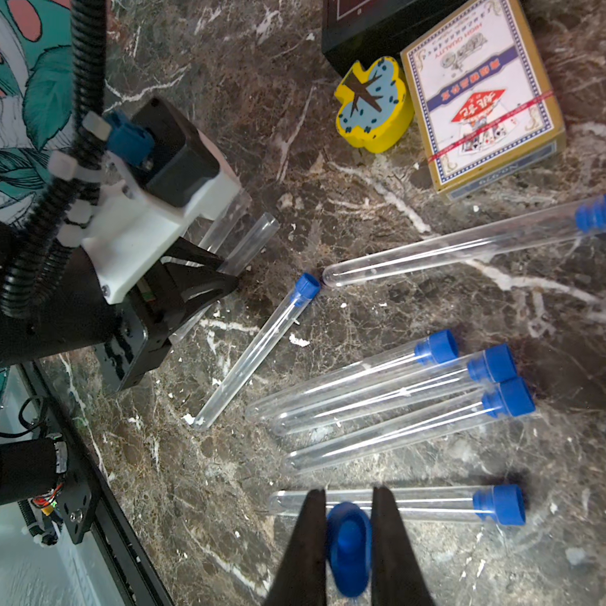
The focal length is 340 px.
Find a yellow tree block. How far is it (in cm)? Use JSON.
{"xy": [376, 112], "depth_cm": 20.8}
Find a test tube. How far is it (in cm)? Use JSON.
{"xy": [605, 213], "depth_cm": 14.1}
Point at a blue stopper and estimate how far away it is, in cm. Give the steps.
Pixel: (497, 501)
Edges: (473, 505), (523, 505)
Apparent size = 523 - 473 = 50 px
Actual size: about 2.1 cm
Distance from the camera = focal length * actual size / apparent size = 340 * 2.1 / 50 = 14.3 cm
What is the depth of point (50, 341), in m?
0.175
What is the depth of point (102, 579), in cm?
35.3
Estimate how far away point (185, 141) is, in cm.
15.3
